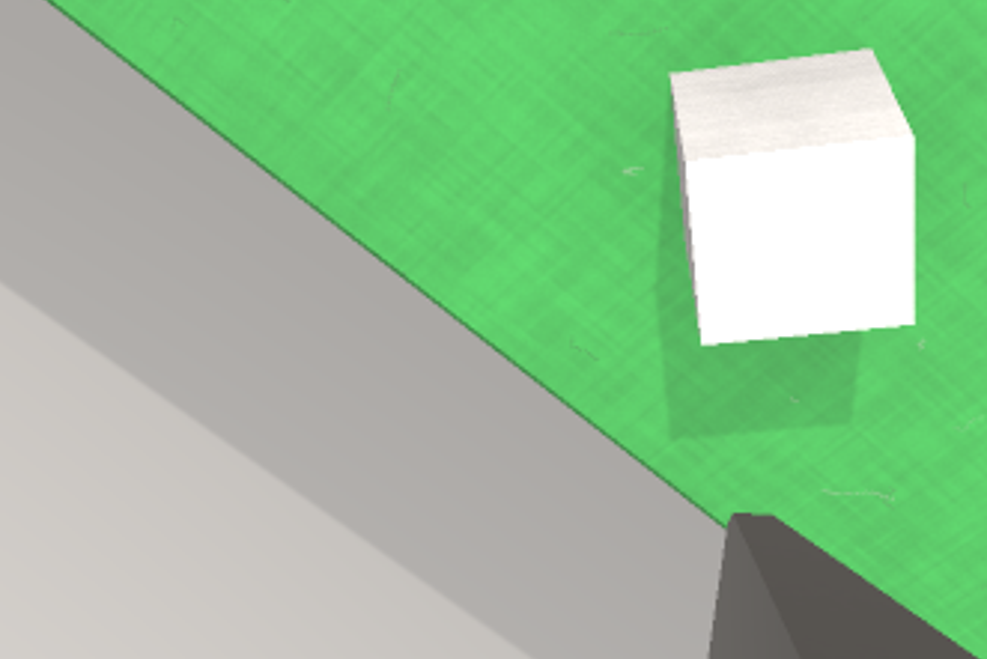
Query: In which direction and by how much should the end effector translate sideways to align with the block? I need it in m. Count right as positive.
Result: 0.083
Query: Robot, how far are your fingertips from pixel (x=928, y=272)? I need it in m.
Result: 0.221
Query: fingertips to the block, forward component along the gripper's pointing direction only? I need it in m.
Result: 0.136
